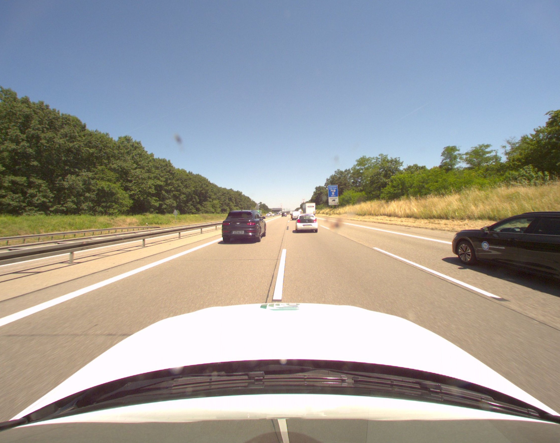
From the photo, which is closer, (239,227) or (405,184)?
(239,227)

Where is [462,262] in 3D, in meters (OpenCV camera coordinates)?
(5.09, 1.10, 6.91)

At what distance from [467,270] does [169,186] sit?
82.5m

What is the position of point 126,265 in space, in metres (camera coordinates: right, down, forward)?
(-4.71, 1.34, 7.52)

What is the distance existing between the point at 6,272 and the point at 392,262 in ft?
36.4

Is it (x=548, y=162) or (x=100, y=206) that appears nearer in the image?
(x=548, y=162)

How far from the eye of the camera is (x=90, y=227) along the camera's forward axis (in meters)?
34.0

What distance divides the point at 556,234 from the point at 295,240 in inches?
378

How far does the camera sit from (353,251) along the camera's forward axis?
359 inches

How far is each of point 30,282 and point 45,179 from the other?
54.3 metres

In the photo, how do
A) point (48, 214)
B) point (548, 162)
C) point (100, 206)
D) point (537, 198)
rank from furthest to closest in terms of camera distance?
point (100, 206) → point (48, 214) → point (548, 162) → point (537, 198)

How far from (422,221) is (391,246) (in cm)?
1561

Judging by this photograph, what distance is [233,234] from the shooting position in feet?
33.7

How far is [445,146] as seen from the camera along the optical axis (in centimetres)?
3801

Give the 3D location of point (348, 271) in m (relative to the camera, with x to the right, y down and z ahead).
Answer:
(1.68, 1.20, 6.08)

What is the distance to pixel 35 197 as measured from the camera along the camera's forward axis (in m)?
35.8

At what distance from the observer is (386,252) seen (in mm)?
8800

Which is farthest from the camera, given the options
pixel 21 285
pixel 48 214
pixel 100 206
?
pixel 100 206

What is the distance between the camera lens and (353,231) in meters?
17.6

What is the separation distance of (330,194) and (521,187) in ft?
192

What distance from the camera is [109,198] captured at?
47863mm

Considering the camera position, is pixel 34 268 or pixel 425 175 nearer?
pixel 34 268

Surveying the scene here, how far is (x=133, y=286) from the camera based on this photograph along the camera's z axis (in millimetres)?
5229
